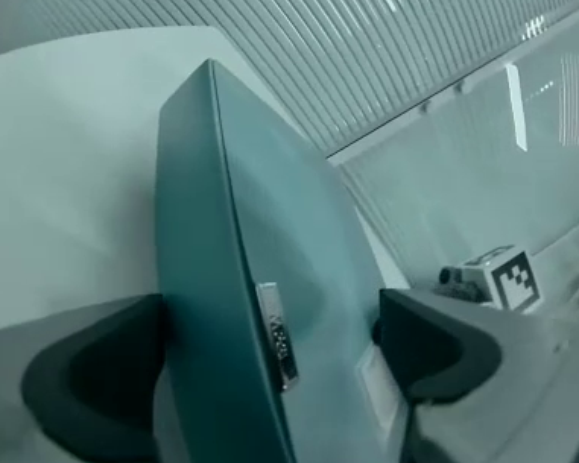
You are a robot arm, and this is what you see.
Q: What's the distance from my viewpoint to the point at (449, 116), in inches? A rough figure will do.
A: 17
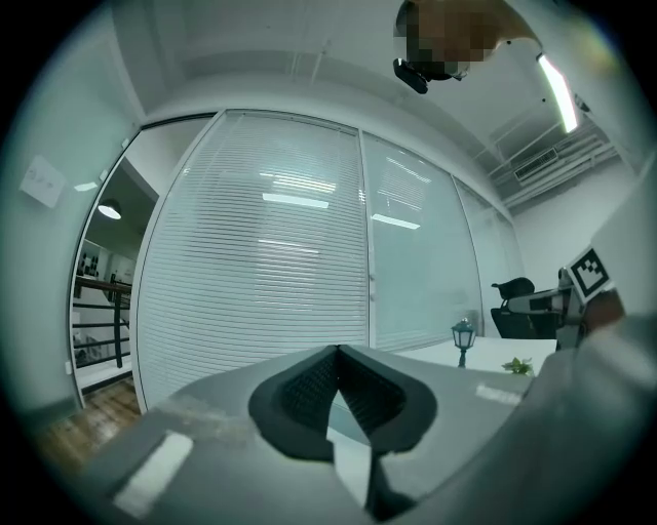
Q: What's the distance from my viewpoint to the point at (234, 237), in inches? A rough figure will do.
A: 23
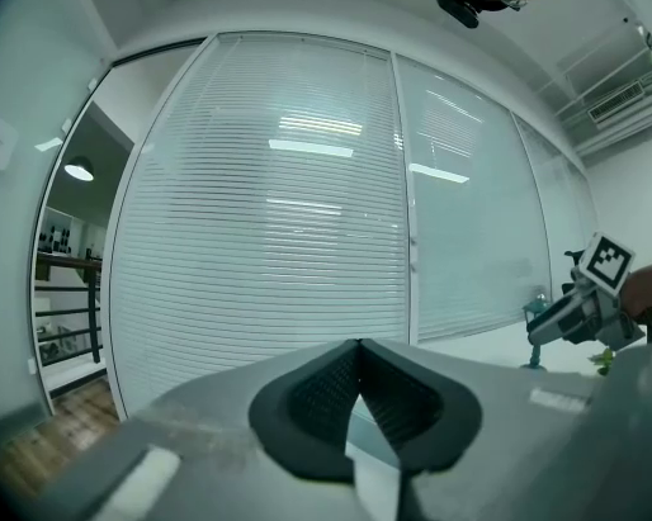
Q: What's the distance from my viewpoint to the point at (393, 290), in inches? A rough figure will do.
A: 24
